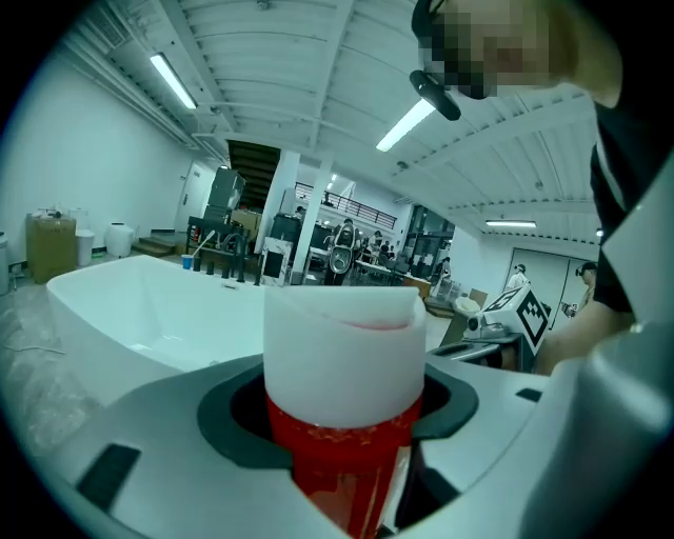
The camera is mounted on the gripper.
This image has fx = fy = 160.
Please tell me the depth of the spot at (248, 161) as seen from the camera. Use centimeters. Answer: Approximately 313.2 centimeters.
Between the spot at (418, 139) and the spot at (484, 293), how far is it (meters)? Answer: Straight line: 4.655 meters.
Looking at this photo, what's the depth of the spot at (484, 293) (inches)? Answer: That's 151.8 inches.
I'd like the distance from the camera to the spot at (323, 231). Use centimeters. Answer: 334.2 centimeters or so.
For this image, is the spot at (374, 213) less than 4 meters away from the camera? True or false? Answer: False.
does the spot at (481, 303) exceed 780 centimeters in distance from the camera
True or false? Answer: False.
